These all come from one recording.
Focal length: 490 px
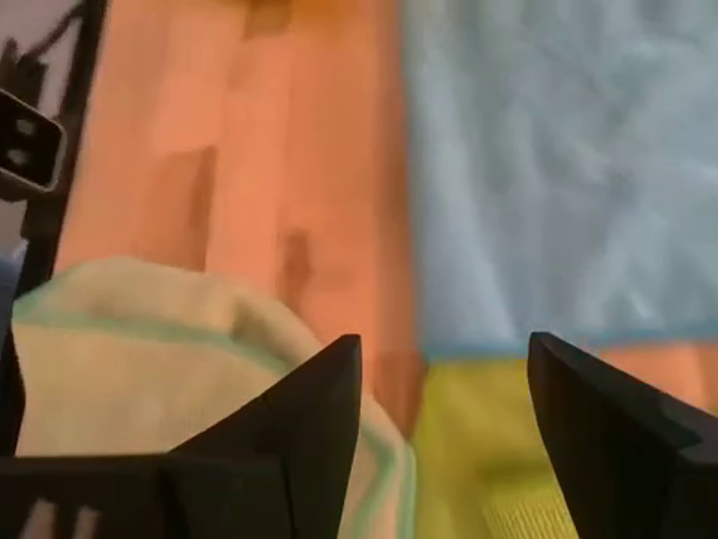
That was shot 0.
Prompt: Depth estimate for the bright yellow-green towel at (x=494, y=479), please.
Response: 0.18 m or so.

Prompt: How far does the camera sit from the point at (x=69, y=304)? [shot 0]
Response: About 0.24 m from the camera.

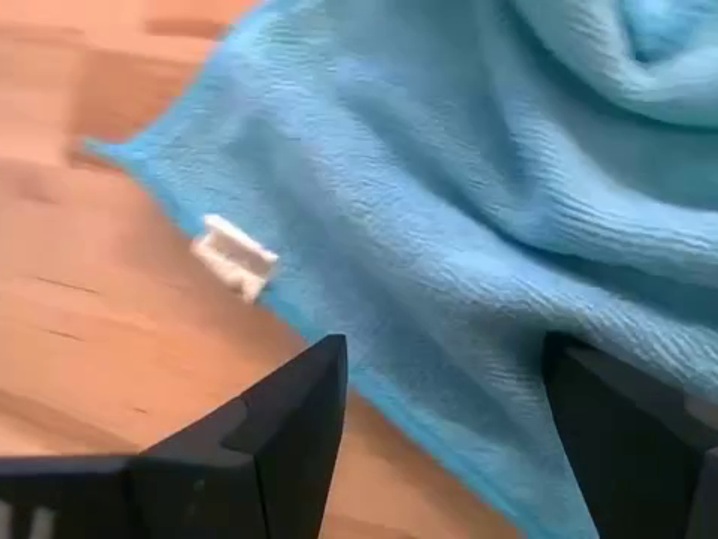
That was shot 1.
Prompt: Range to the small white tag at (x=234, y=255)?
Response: Estimated at 0.13 m.

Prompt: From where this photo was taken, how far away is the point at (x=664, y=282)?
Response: Approximately 0.09 m.

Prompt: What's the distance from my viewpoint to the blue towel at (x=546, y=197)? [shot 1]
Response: I'd say 0.10 m.

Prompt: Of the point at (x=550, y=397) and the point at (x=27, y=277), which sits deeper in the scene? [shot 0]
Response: The point at (x=27, y=277) is the farther one.

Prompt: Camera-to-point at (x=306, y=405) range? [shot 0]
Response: It's roughly 0.07 m from the lens.

